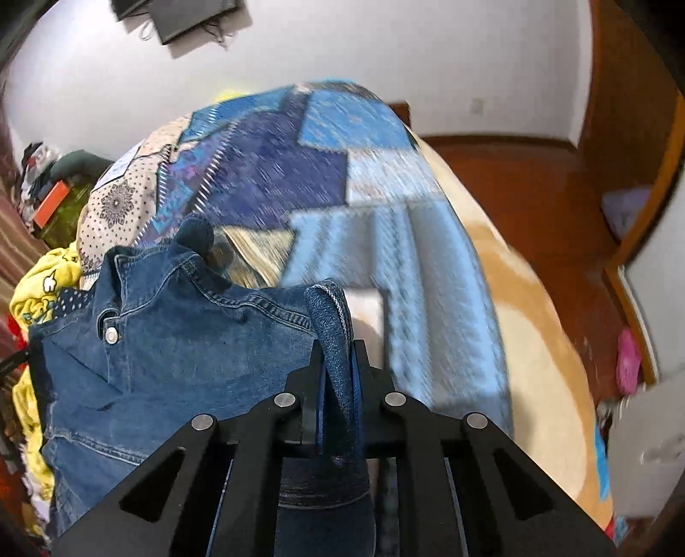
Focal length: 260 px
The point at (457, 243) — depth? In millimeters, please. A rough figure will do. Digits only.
218
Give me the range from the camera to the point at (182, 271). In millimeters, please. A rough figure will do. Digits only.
183
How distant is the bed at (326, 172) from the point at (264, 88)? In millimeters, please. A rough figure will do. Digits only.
1036
